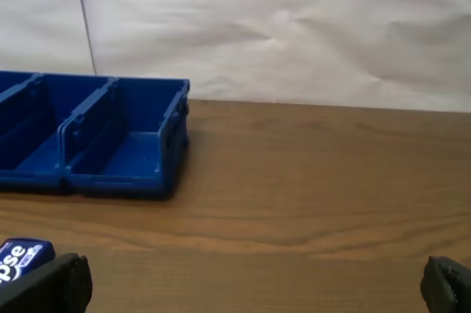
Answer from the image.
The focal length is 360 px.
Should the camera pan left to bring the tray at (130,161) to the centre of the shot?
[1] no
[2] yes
[2] yes
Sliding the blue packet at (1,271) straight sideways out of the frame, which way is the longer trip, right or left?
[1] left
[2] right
[2] right
